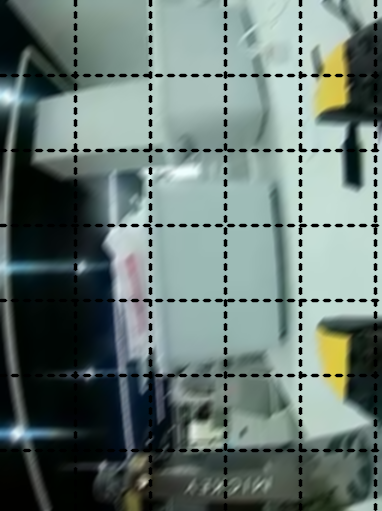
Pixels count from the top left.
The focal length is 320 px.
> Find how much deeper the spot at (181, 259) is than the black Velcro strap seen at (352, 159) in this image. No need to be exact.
The spot at (181, 259) is farther by 37 centimetres.
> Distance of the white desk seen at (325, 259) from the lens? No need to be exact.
It's about 39 centimetres away.
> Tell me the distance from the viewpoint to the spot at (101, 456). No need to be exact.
426 centimetres or so.
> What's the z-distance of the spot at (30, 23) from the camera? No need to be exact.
Maybe 241 centimetres.
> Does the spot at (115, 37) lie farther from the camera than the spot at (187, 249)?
yes
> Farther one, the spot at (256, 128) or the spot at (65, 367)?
It's the spot at (65, 367).
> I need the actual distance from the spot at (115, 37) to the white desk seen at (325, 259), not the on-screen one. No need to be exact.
My estimate is 367 centimetres.
